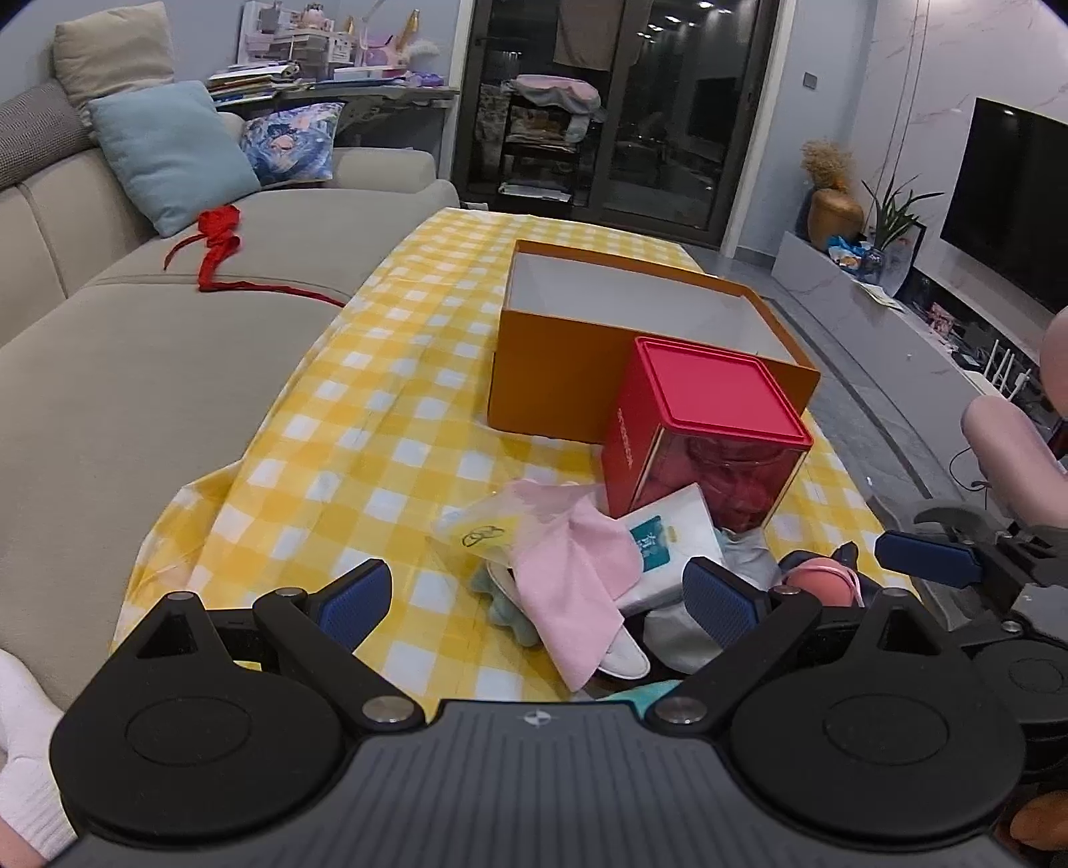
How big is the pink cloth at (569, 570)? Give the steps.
True size ≈ 7.6 cm
Opposite edges: (541, 533), (616, 633)
Apparent size = √((616 − 541)² + (633 − 533)²) = 125 px
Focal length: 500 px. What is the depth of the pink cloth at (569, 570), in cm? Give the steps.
Distance = focal length × true size / apparent size = 500 × 7.6 / 125 = 30.4 cm
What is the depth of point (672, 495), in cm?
32.1
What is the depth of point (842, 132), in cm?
208.0
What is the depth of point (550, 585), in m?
0.280
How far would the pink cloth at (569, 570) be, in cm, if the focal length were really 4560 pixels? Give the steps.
Distance = focal length × true size / apparent size = 4560 × 7.6 / 125 = 277.2 cm
